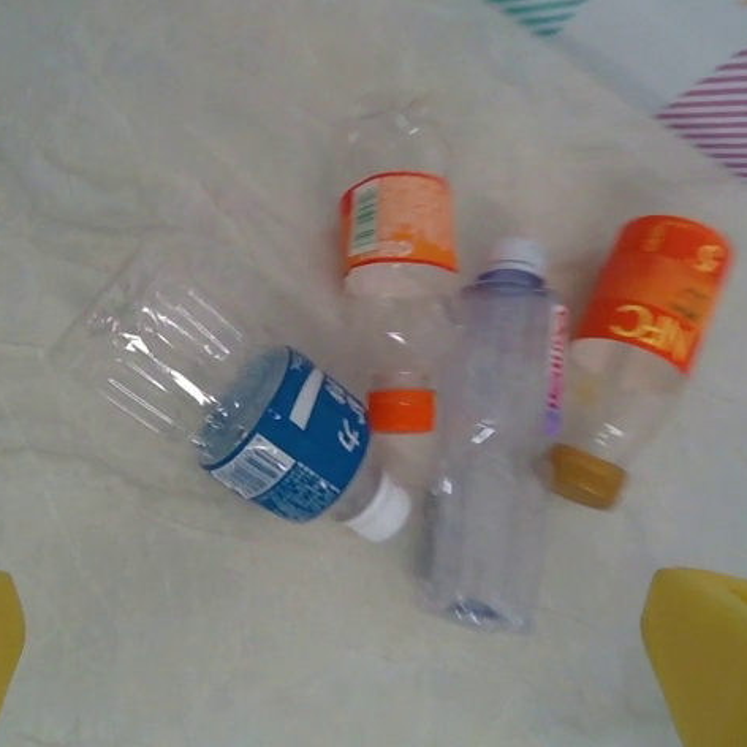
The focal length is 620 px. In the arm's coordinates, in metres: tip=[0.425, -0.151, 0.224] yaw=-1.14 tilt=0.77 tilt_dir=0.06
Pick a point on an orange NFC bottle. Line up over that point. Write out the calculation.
Orange NFC bottle: pixel (652, 304)
Spot straight below the gripper: (180, 553)
Gap right in the picture ≈ 0.210 m
Gap up in the picture ≈ 0.115 m
Picture right, in the arm's axes = (cos(yaw), sin(yaw)) = (cos(-1.14), sin(-1.14)) = (0.418, -0.909)
Picture up, in the arm's axes = (-sin(yaw), cos(yaw)) = (0.909, 0.418)
Move = gap right * picture right + gap up * picture up = 0.210 * (0.418, -0.909) + 0.115 * (0.909, 0.418) = (0.192, -0.143) m
Goal = tip + move = (0.425, -0.151) + (0.192, -0.143) = (0.617, -0.294) m
Distance to move = sqrt(0.192^2 + (-0.143)^2) = 0.239 m
Lined up already (within 0.02 m)? 0.239 >= 0.02, so no
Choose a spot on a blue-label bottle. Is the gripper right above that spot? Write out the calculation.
Blue-label bottle: pixel (288, 436)
Spot straight below the gripper: (180, 553)
Gap right in the picture ≈ 0.029 m
Gap up in the picture ≈ 0.044 m
Picture right, in the arm's axes = (cos(yaw), sin(yaw)) = (cos(-1.14), sin(-1.14)) = (0.418, -0.909)
Picture up, in the arm's axes = (-sin(yaw), cos(yaw)) = (0.909, 0.418)
Move = gap right * picture right + gap up * picture up = 0.029 * (0.418, -0.909) + 0.044 * (0.909, 0.418) = (0.052, -0.008) m
Goal = tip + move = (0.425, -0.151) + (0.052, -0.008) = (0.477, -0.159) m
Distance to move = sqrt(0.052^2 + (-0.008)^2) = 0.053 m
Lined up (within 0.02 m)? 0.053 >= 0.02, so no
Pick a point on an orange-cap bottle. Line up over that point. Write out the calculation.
Orange-cap bottle: pixel (396, 249)
Spot straight below the gripper: (180, 553)
Gap right in the picture ≈ 0.076 m
Gap up in the picture ≈ 0.126 m
Picture right, in the arm's axes = (cos(yaw), sin(yaw)) = (cos(-1.14), sin(-1.14)) = (0.418, -0.909)
Picture up, in the arm's axes = (-sin(yaw), cos(yaw)) = (0.909, 0.418)
Move = gap right * picture right + gap up * picture up = 0.076 * (0.418, -0.909) + 0.126 * (0.909, 0.418) = (0.146, -0.016) m
Goal = tip + move = (0.425, -0.151) + (0.146, -0.016) = (0.571, -0.167) m
Distance to move = sqrt(0.146^2 + (-0.016)^2) = 0.147 m
Lined up already (within 0.02 m)? 0.147 >= 0.02, so no
